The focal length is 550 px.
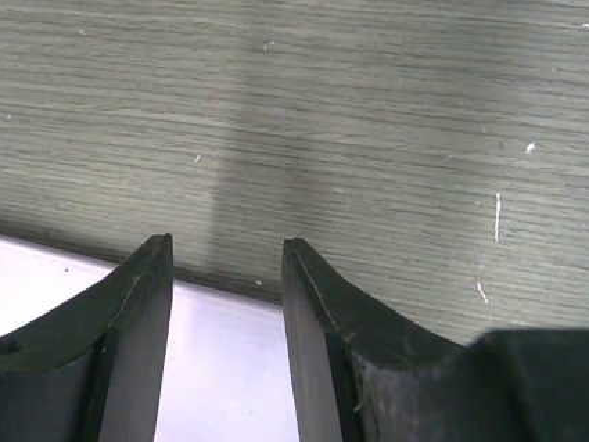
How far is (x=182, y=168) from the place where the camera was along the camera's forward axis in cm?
20.0

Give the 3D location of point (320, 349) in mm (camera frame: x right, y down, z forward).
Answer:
(4, 19, 82)

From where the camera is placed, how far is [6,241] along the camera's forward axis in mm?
211

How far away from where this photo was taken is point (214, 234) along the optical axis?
0.203m

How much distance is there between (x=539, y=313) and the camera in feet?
0.640

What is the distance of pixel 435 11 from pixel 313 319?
132 mm

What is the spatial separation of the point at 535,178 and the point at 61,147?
0.171m

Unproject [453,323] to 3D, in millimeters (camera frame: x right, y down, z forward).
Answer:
(55, 35, 199)

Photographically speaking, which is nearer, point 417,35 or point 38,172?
point 417,35

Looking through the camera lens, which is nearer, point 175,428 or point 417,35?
point 417,35

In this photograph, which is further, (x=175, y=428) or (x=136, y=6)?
(x=175, y=428)

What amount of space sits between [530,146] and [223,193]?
10.5 centimetres

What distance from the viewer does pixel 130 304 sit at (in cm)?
9.3

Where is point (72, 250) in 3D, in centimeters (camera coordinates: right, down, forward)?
(-8.8, 1.2, 21.0)

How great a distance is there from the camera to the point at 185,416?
21.4 centimetres

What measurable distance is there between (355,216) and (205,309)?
0.066 metres

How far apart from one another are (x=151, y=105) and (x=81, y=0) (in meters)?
0.049

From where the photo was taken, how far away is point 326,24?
186mm

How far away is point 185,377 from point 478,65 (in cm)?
15.5

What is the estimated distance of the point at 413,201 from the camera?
19.3cm

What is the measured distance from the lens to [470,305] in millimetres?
197
